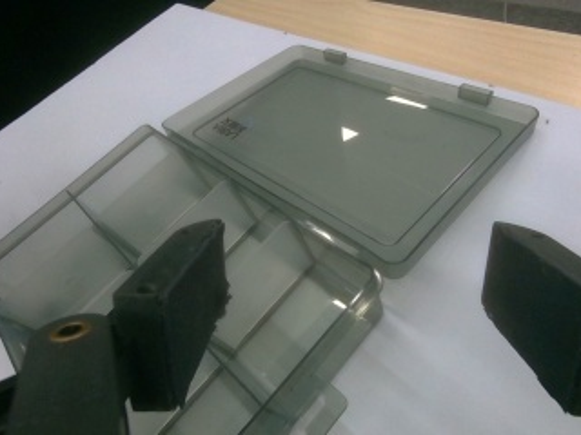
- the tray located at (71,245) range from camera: 22 cm.
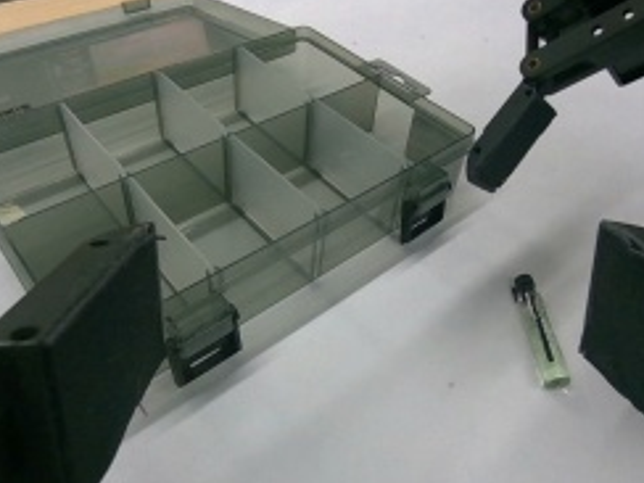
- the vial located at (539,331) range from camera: 24 cm.
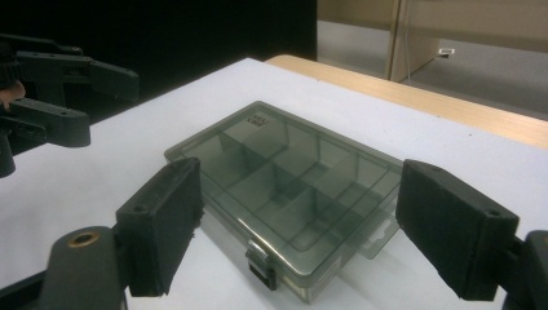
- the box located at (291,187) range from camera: 26 cm.
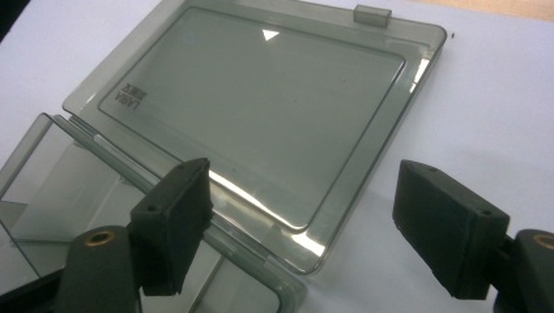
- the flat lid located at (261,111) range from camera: 18 cm.
